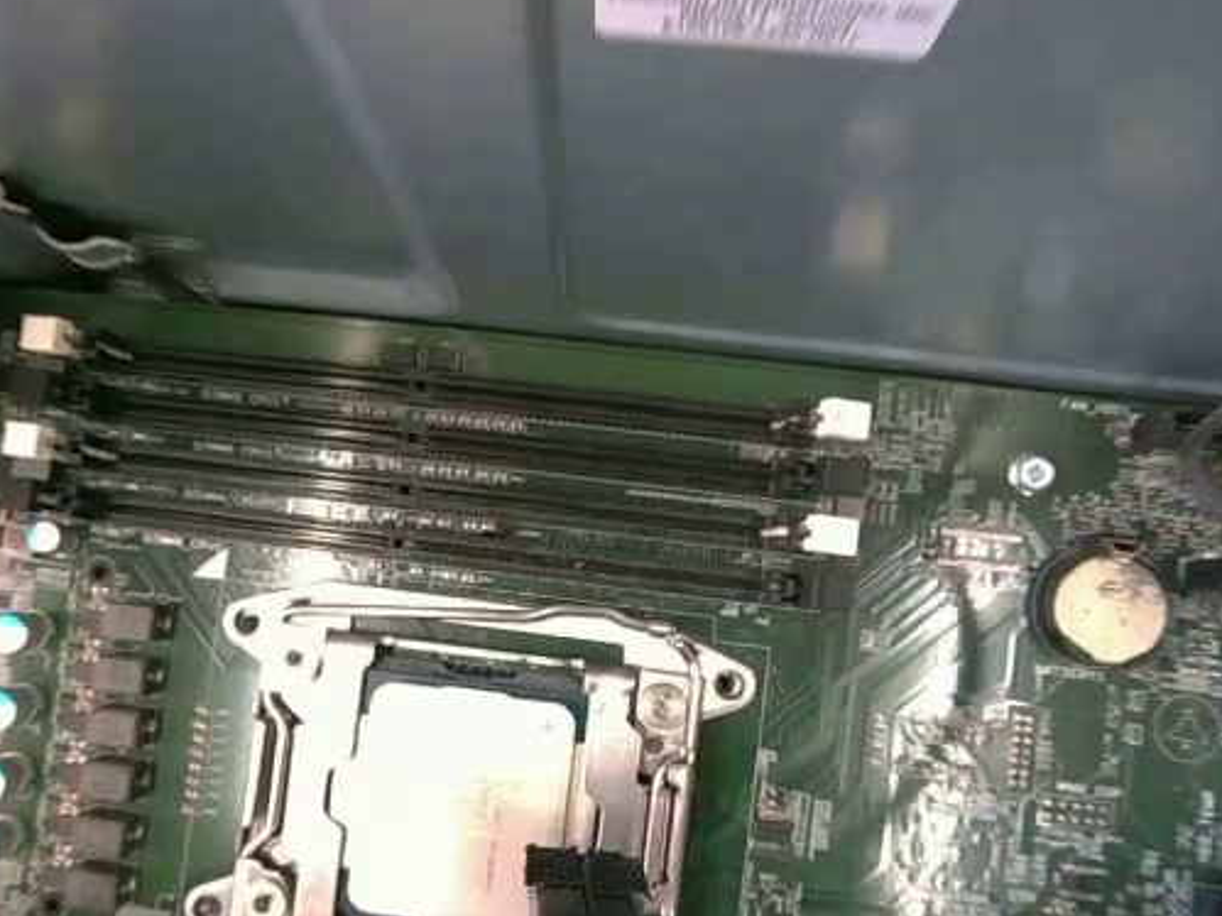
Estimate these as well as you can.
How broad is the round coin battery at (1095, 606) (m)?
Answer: 0.023 m
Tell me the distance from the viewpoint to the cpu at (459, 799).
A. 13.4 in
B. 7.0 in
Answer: B
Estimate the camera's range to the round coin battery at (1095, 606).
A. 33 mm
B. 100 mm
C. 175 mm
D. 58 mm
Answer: C
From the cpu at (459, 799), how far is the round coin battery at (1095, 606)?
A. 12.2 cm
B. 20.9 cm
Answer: A
